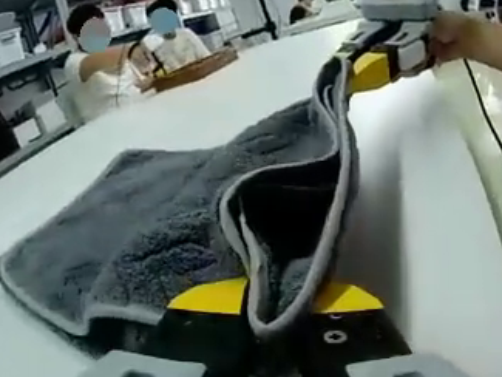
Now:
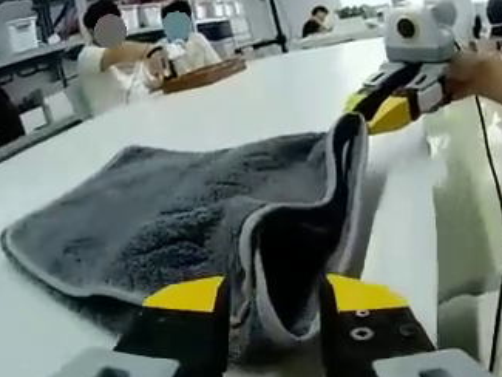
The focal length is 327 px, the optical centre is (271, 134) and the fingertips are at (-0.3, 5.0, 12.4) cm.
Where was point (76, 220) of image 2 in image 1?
[75, 241]
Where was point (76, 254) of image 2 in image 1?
[77, 283]
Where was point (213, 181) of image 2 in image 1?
[216, 177]
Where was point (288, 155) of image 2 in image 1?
[293, 130]
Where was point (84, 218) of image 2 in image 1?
[83, 238]
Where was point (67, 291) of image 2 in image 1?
[71, 330]
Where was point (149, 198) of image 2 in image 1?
[152, 209]
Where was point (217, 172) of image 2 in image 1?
[217, 166]
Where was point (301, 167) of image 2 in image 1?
[308, 140]
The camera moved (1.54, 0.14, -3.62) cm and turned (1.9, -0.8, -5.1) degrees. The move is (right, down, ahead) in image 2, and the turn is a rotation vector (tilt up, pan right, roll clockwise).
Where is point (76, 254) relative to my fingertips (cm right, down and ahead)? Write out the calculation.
In image 1: (77, 283)
Lens distortion: too large to triangulate
Depth by eye ≈ 22.5 cm
Right of the camera ≈ -16.4 cm
Down from the camera ≈ 10.0 cm
Offset = (right, down, depth) - fingertips = (-16.4, 10.0, 22.5) - (-0.3, 5.0, 12.4) = (-16.1, 5.0, 10.1) cm
Between the fingers? no
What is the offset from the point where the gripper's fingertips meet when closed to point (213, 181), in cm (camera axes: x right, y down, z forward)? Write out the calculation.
In image 1: (216, 177)
Lens distortion: small
Without the rotation = (216, 177) rotated by (-1.9, 0.8, 5.1) degrees = (216, 183)
Disparity in x = 216 - 213 = 3 px, too small to triangulate
Depth by eye ≈ 28.0 cm
Right of the camera ≈ -5.1 cm
Down from the camera ≈ 4.1 cm
Offset = (right, down, depth) - fingertips = (-5.1, 4.1, 28.0) - (-0.3, 5.0, 12.4) = (-4.8, -0.9, 15.6) cm
Between the fingers? no
